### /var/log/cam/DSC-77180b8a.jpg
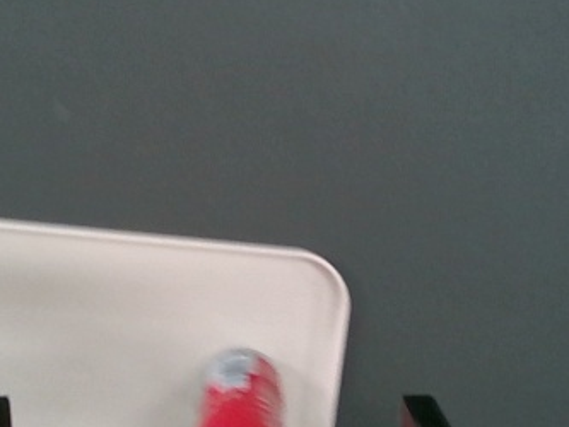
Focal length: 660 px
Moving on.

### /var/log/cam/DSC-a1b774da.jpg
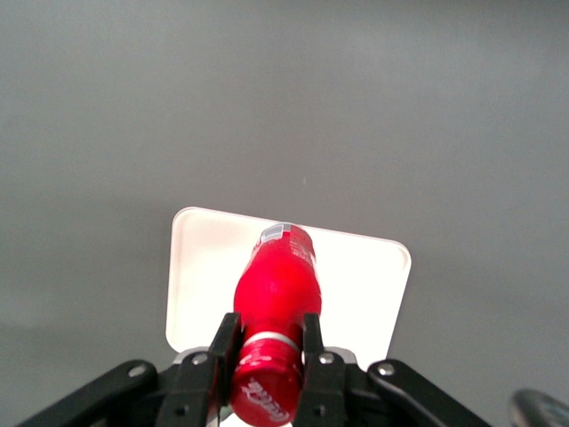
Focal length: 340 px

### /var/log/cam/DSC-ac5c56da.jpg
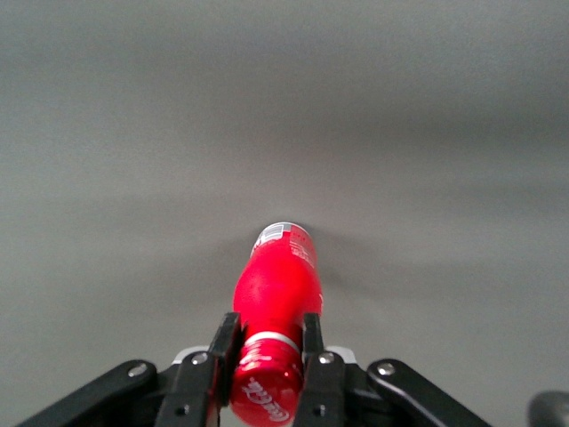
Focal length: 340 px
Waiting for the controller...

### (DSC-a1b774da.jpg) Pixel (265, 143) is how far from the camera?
About 434 millimeters.

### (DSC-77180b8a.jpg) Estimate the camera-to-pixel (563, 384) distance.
About 415 millimeters.

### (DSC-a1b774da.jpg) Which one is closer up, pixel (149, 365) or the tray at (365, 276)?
Pixel (149, 365).

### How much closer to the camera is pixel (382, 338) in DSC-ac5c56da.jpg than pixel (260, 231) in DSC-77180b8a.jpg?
93 millimeters.

